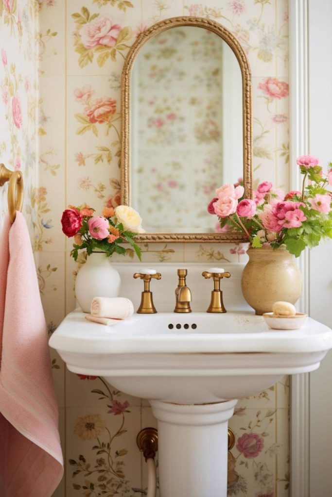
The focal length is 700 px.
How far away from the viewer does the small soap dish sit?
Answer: 1.44 meters
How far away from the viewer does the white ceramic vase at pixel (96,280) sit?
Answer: 1.61 meters
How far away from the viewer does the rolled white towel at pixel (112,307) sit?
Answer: 1.51 meters
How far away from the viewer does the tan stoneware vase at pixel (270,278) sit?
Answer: 1.62 meters
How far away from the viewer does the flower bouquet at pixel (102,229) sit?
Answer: 1.58 meters
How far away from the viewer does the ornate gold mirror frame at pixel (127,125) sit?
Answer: 1.76 meters
